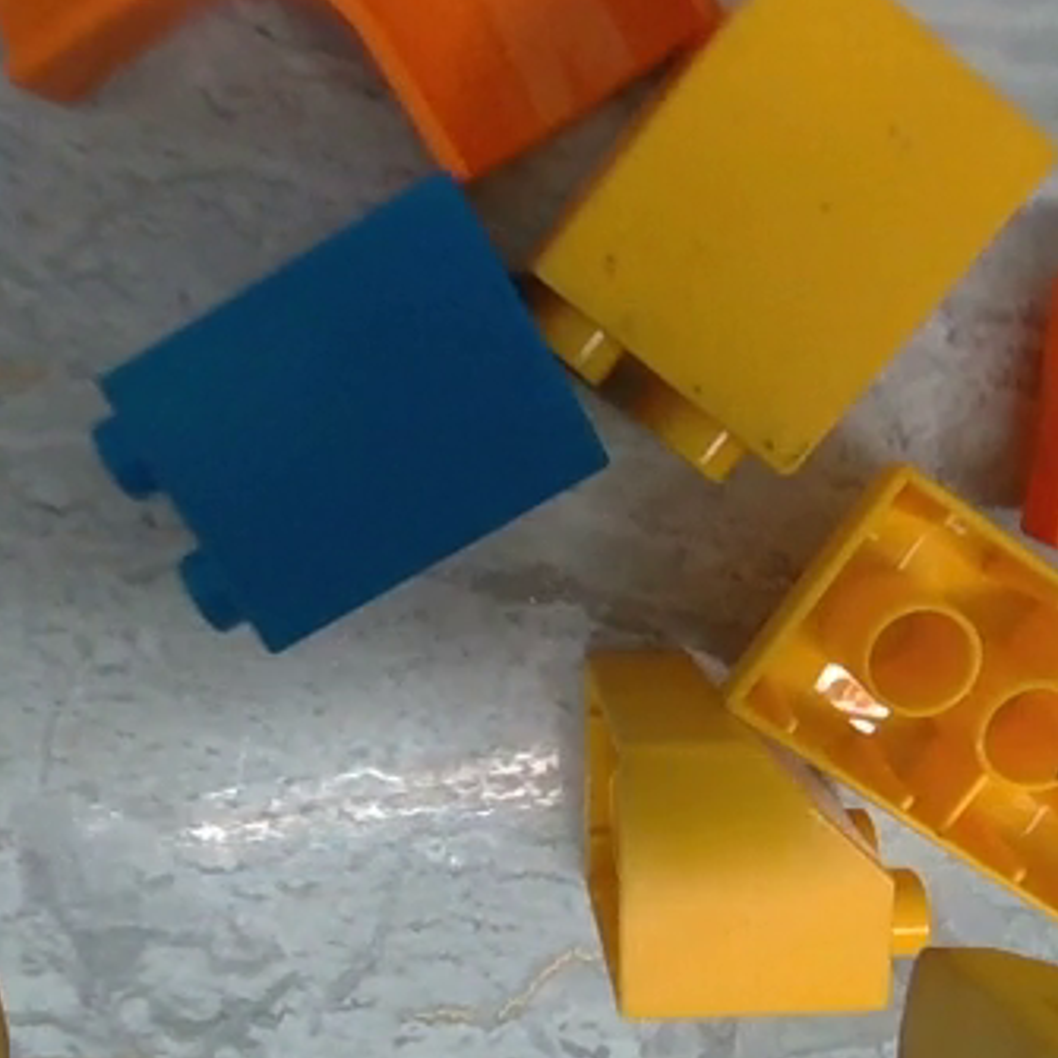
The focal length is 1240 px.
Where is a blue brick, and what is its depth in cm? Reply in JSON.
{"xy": [355, 412], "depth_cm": 11.6}
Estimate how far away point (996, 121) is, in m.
0.111
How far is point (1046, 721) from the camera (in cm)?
13.6
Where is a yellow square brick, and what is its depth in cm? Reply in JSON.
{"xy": [791, 191], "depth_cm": 11.2}
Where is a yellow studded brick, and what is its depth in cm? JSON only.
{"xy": [1031, 724], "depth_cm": 13.7}
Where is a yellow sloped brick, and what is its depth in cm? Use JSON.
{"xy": [724, 841], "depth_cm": 12.6}
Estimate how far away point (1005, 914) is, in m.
0.162
